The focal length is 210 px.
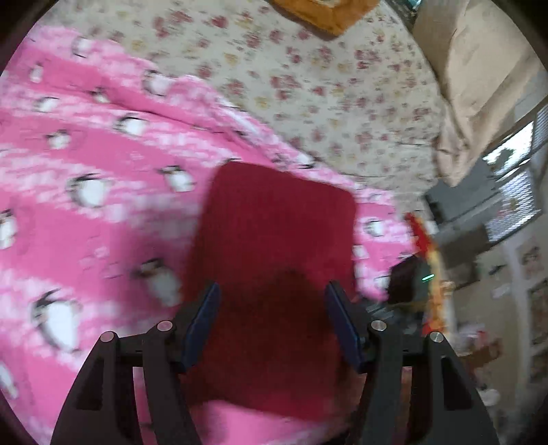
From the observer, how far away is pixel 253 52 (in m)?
0.281

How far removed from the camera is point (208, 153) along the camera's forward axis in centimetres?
30.5

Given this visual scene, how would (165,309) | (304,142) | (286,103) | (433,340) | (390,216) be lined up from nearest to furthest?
(433,340), (165,309), (286,103), (304,142), (390,216)

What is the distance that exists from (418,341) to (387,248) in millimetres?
464

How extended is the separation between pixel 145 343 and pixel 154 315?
0.352ft

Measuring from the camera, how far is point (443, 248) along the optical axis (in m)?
1.242

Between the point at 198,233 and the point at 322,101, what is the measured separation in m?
0.375

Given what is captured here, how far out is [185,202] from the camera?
23.2cm

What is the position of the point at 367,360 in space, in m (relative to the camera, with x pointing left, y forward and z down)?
(-0.035, 0.062, 0.049)

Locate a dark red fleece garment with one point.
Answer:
(274, 246)

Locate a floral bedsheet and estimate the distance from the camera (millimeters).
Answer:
[308, 86], 361 millimeters

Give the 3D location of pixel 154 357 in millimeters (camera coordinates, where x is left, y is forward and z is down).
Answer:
(42, 56, 45)

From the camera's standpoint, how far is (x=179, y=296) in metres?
0.173

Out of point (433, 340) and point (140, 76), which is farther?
point (140, 76)

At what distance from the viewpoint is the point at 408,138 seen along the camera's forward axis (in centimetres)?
51.8

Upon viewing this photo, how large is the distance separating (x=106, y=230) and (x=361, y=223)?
19.68 inches

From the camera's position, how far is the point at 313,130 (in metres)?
0.395

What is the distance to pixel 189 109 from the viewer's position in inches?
10.81

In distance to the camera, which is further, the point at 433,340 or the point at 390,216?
the point at 390,216

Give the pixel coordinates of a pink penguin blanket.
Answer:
(86,205)
